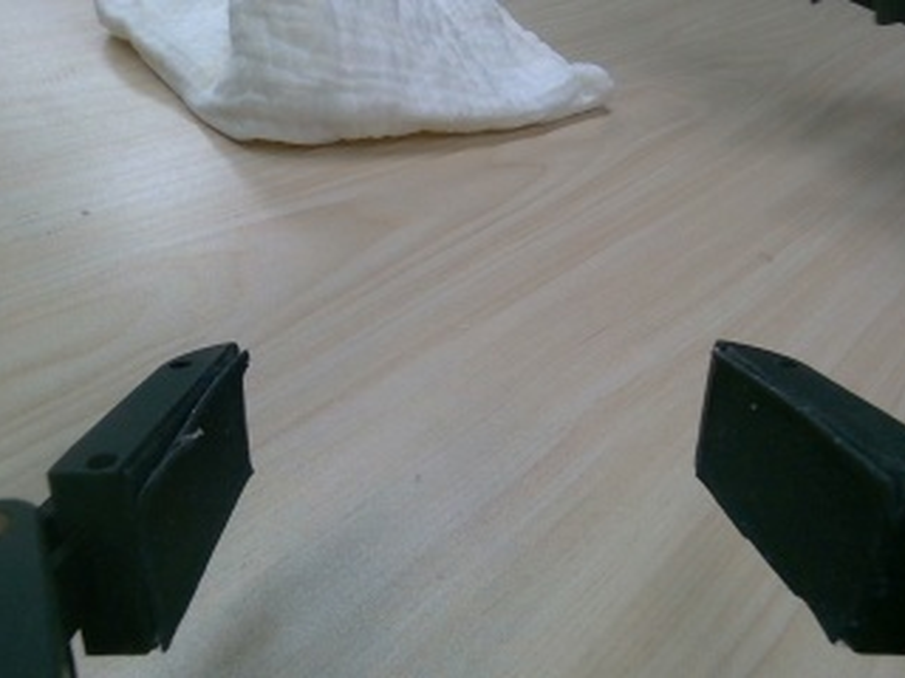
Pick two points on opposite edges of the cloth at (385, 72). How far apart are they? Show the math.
Real size ≈ 19.7 cm
Endpoints: (156, 72), (606, 72)
Apparent size = 606 - 156 = 450 px
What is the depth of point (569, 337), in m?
0.19
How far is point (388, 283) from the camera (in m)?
0.19
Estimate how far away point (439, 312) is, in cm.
18.9
